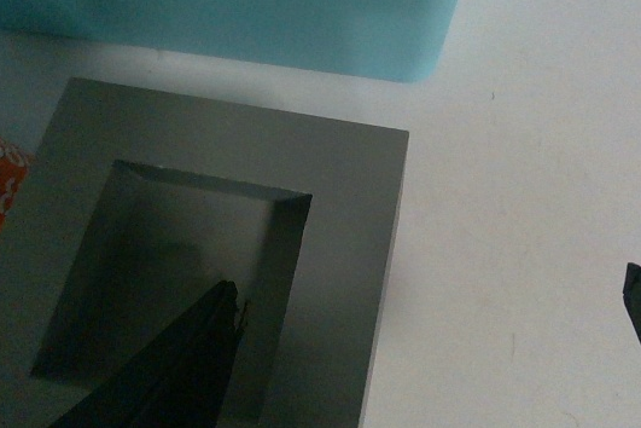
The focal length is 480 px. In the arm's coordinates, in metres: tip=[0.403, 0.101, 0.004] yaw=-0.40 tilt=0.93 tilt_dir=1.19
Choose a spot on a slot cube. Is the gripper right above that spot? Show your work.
Slot cube: at (336, 195)
Going straight down, the gripper lands at: (397, 333)
Gap right in the image ≈ -0.017 m
Gap up in the image ≈ 0.022 m
Image right, in the arm's axes = (cos(yaw), sin(yaw)) = (cos(-0.40), sin(-0.40)) = (0.921, -0.389)
Image up, in the arm's axes = (-sin(yaw), cos(yaw)) = (0.389, 0.921)
Move = gap right * image right + gap up * image up = -0.017 * (0.921, -0.389) + 0.022 * (0.389, 0.921) = (-0.007, 0.027) m
New position = tip + move = (0.403, 0.101) + (-0.007, 0.027) = (0.396, 0.128) m
Distance to move = sqrt((-0.007)^2 + 0.027^2) = 0.028 m
Lined up (within 0.02 m)? 0.028 >= 0.02, so no
